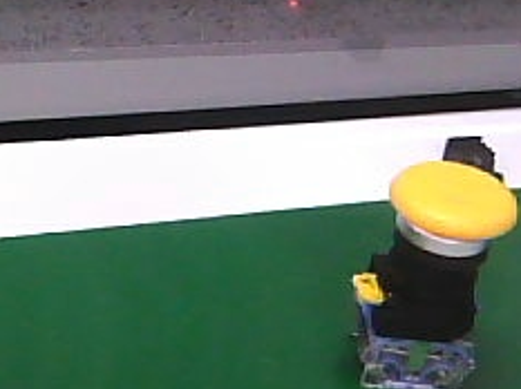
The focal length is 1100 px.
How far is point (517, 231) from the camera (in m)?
0.459
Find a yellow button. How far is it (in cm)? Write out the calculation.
Pixel: (450, 200)
Edges: (393, 181), (514, 221)
Apparent size = sqrt((514 - 393)**2 + (221 - 181)**2) = 127 px
True size ~ 4.0 cm
Distance from the camera = focal length * true size / apparent size = 1100 * 4.0 / 127 = 34.6 cm
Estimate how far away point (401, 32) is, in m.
0.630
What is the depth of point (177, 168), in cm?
60.9
